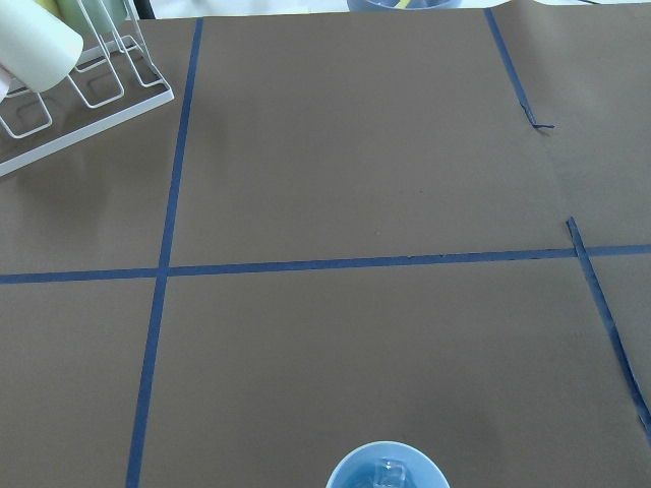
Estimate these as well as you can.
Query: distance the spot at (603, 270) and the spot at (539, 440)
Measure in centimetres. Leave out the unit.
Result: 17.9
Query: Which one is closer up, the spot at (399, 391) or the spot at (229, 201)?
Result: spot at (399, 391)
Query: How far into the scene is the spot at (452, 358), counting from the camera (centimetres)? Leave out the unit.
Result: 40.3
Query: between the spot at (343, 255) and the spot at (326, 456) which is further from camera
Result: spot at (343, 255)
Query: From the camera, how far is the spot at (603, 270) (centimetres)? Leave out the unit.
Result: 44.7
